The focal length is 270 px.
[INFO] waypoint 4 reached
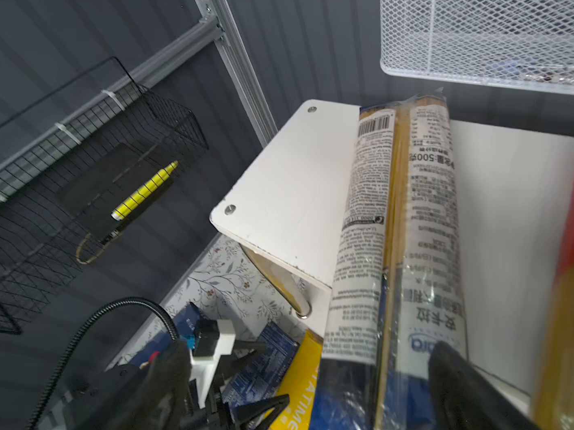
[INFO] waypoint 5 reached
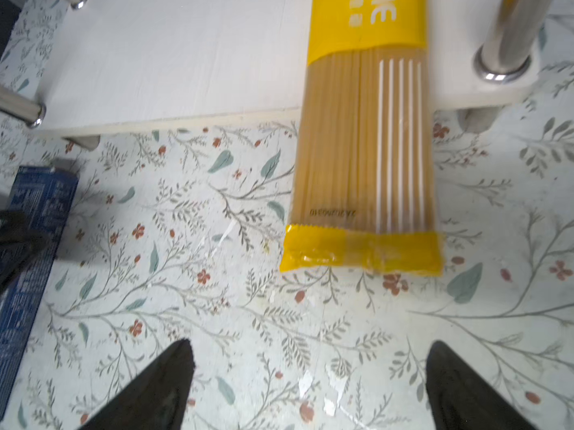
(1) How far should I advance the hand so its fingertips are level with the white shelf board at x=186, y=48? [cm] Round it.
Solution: About 24 cm
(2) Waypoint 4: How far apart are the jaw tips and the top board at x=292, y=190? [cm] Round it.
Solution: About 19 cm
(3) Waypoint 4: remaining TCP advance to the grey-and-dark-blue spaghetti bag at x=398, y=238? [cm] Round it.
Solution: About 9 cm
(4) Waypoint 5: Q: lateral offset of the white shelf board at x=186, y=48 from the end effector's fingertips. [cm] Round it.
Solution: Left by 12 cm
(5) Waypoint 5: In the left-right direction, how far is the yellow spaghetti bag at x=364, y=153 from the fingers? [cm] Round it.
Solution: Right by 3 cm
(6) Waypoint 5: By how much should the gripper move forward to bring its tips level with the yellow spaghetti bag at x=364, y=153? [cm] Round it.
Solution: About 9 cm
